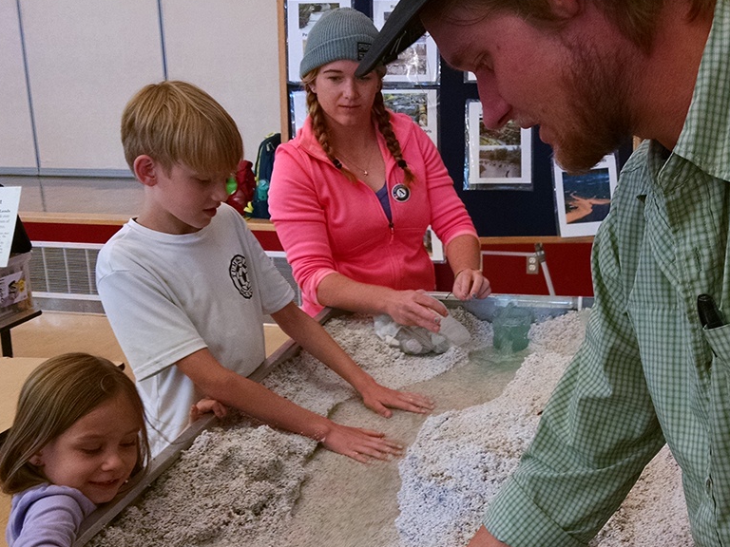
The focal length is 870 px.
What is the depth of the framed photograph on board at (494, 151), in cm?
388.7
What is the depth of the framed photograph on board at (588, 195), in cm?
393.2
